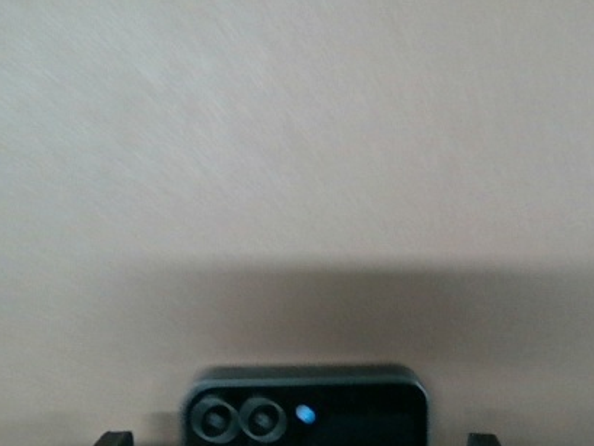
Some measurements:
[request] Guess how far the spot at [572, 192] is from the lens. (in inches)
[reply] 6.7 in
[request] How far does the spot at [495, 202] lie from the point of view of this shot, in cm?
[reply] 17.1 cm
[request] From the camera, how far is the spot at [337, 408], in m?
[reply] 0.161 m
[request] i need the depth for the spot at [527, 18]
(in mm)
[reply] 168 mm
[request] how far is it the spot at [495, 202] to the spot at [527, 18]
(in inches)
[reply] 2.2 in
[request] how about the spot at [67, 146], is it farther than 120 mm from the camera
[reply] yes
